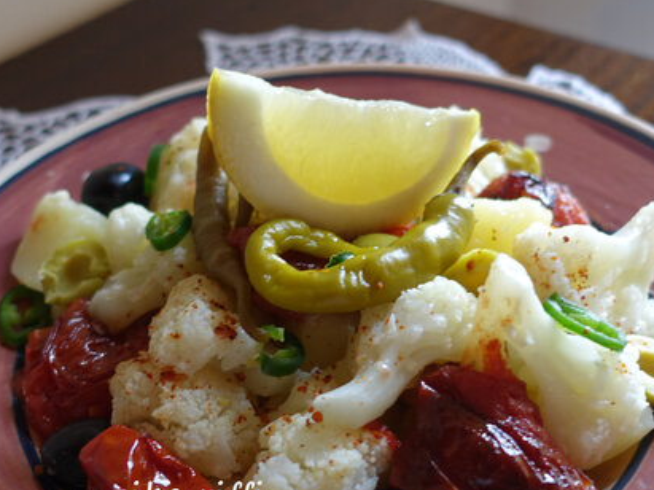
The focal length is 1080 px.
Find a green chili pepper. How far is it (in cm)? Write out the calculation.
Location: (363, 263)
Endpoints: (255, 288), (471, 221)
Size in the image = sqrt((471 - 255)^2 + (288 - 221)^2) = 226 px
Actual size ≈ 5.2 cm
Distance = focal length * actual size / size in the image = 1080 * 5.2 / 226 = 24.8 cm
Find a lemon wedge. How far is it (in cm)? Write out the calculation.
Location: (334, 151)
Endpoints: (207, 129), (455, 171)
Size in the image = sqrt((455 - 207)^2 + (171 - 129)^2) = 252 px
Actual size ≈ 6.1 cm
Distance = focal length * actual size / size in the image = 1080 * 6.1 / 252 = 26.1 cm
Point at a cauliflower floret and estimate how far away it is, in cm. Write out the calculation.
Location: (562, 369)
Endpoints: (484, 285), (630, 444)
Size in the image = sqrt((630 - 484)^2 + (444 - 285)^2) = 216 px
Actual size ≈ 4.8 cm
Distance = focal length * actual size / size in the image = 1080 * 4.8 / 216 = 24.0 cm
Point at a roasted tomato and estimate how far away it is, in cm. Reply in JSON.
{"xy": [489, 481], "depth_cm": 22.3}
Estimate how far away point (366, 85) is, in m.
0.350
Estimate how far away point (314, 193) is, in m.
0.262
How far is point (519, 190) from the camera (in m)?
0.285
